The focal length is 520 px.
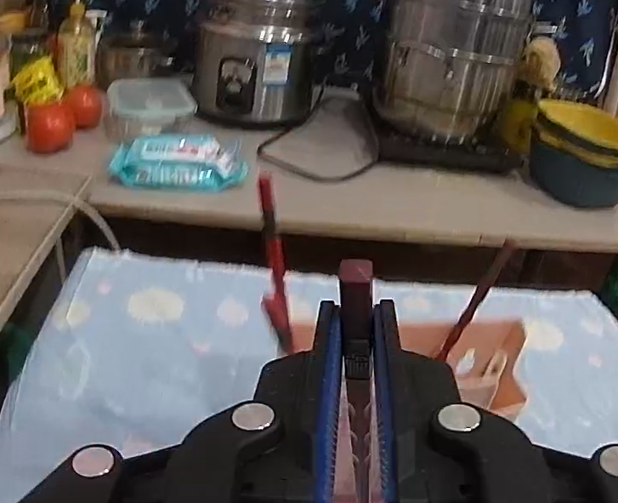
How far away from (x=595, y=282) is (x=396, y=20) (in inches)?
26.18

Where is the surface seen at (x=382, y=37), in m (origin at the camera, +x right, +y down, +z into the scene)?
(0.132, -0.389, 0.893)

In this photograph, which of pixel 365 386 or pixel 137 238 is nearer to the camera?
pixel 365 386

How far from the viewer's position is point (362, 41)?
3.821 ft

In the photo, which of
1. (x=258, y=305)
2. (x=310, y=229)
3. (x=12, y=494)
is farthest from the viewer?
(x=310, y=229)

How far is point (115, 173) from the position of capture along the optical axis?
0.748 metres

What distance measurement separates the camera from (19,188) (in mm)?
622

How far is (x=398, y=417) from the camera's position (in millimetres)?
85

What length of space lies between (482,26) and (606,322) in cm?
51.6

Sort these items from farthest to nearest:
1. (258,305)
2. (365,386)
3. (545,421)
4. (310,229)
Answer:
(310,229) > (258,305) > (545,421) > (365,386)

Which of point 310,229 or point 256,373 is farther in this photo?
point 310,229

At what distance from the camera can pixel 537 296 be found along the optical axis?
0.658 metres

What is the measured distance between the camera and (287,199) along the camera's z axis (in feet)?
2.473

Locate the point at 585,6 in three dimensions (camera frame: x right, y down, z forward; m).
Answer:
(0.649, -0.564, 1.008)

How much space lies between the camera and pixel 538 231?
76.5 centimetres

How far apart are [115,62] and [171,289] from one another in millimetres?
668

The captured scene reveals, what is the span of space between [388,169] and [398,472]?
842mm

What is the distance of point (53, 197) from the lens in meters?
0.611

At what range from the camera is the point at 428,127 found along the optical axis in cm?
89.5

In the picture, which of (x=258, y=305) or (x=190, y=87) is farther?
(x=190, y=87)

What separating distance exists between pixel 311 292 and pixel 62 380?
0.980ft

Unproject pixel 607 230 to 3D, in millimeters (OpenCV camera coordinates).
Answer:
(513, -24, 800)

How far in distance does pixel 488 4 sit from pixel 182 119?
55.0 centimetres
